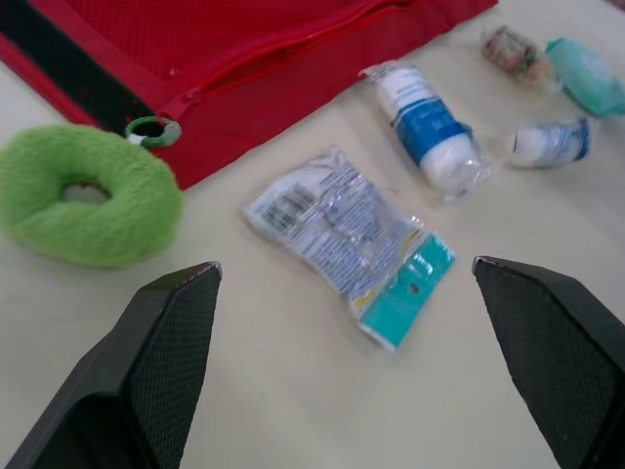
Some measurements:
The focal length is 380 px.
- Actual length of the packet at <322, 210>, please.
- around 95 mm
- Which one is more distant from the lens: the packet at <322, 210> or the blue label at <424, 124>?
- the blue label
